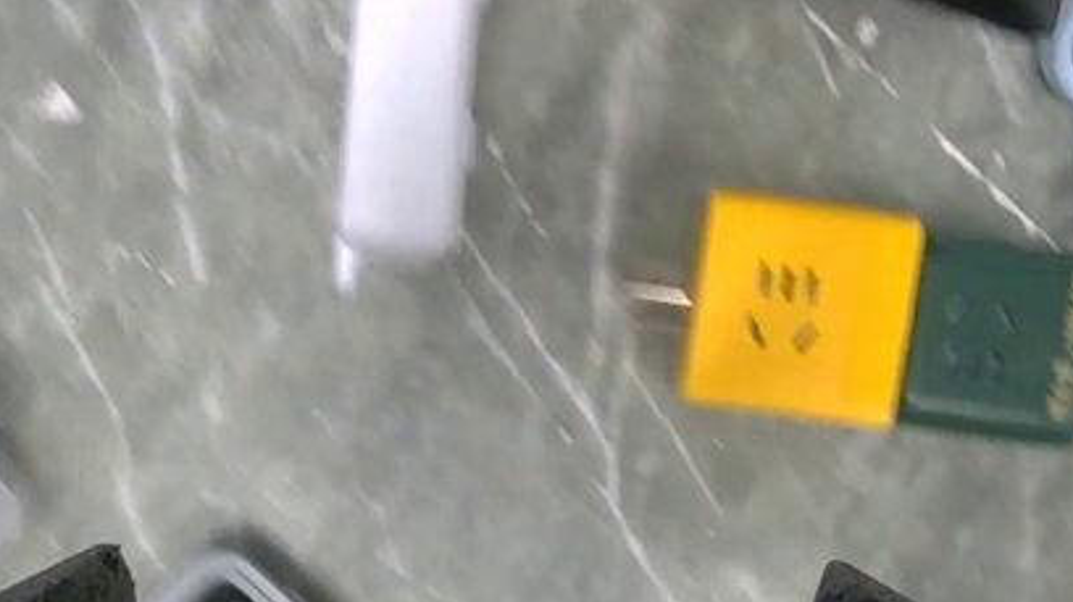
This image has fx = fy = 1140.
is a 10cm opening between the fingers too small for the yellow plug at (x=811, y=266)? no
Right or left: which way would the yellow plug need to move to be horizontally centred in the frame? left
